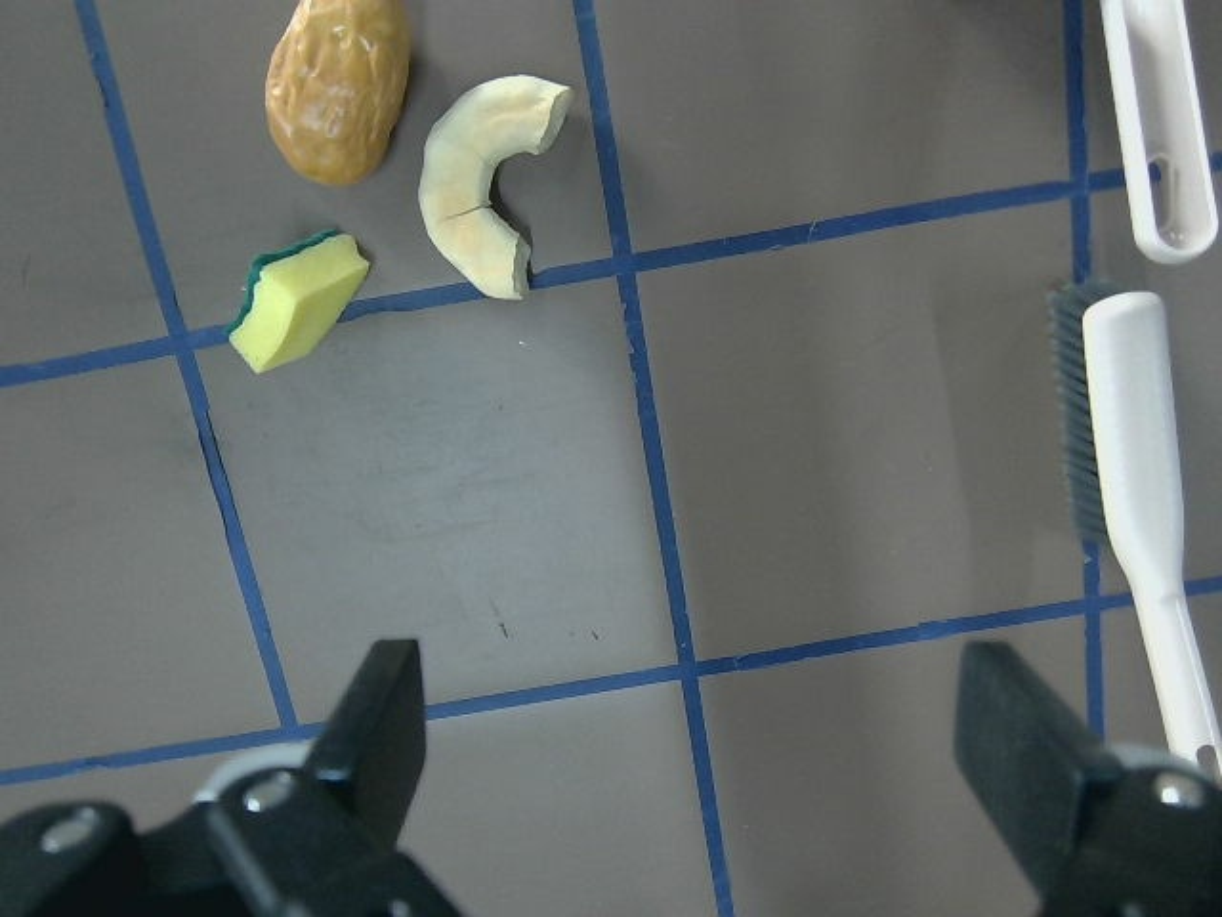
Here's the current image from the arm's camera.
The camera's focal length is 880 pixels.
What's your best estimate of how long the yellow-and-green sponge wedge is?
approximately 7.9 cm

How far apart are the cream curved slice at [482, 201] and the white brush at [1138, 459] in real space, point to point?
approximately 34.3 cm

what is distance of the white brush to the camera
approximately 42.8 cm

